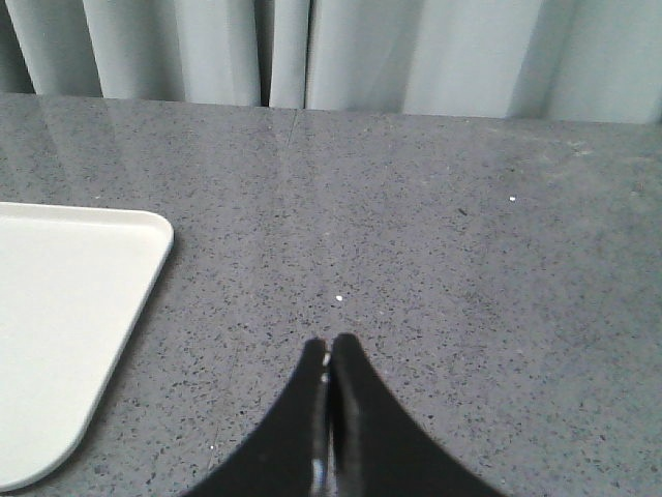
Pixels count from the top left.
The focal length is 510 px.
range to point (x=256, y=154)	20.2 in
more distant of point (x=601, y=464) / point (x=170, y=173)	point (x=170, y=173)
dist point (x=654, y=329) to point (x=256, y=154)	14.4 in
distance from camera to point (x=644, y=101)	22.9 in
distance point (x=96, y=256) to point (x=170, y=173)	4.9 in
distance from camera to point (x=96, y=256)	15.1 in
point (x=654, y=329) z distance from camera	13.7 in
distance camera to point (x=629, y=326)	13.7 in
